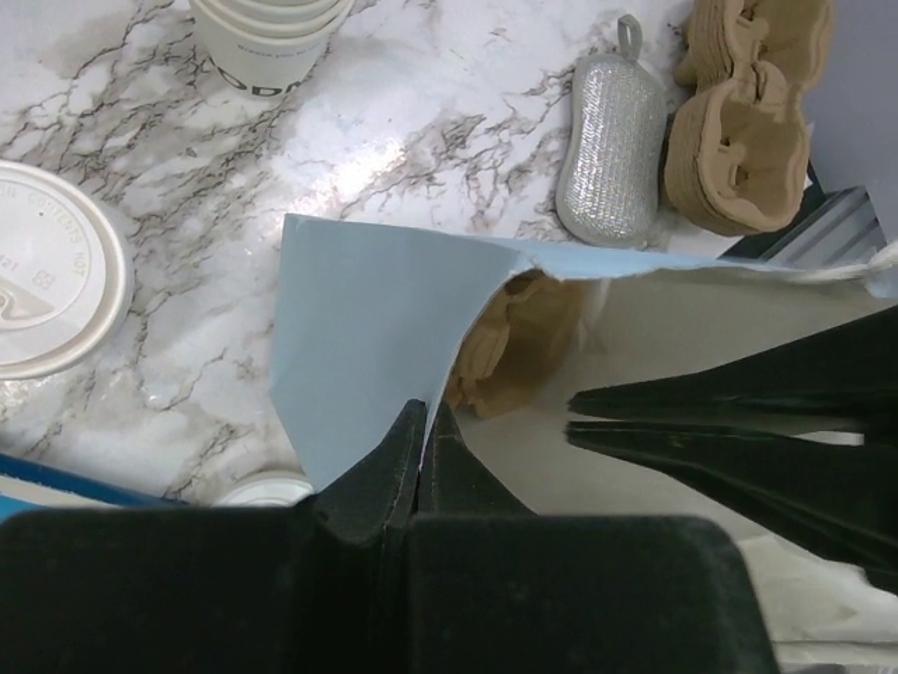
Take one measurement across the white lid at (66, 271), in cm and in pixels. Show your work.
True size ≈ 7.7 cm
Edges: (66, 183), (66, 367)
Size in pixels = 367 - 183 = 184 px
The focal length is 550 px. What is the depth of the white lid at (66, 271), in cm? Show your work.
Depth = focal length * true size / size in pixels = 550 * 7.7 / 184 = 23.0 cm
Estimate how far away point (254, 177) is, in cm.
35.7
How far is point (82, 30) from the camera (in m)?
0.320
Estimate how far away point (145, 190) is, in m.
0.334
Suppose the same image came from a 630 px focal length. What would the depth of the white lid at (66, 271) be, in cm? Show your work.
Depth = focal length * true size / size in pixels = 630 * 7.7 / 184 = 26.4 cm
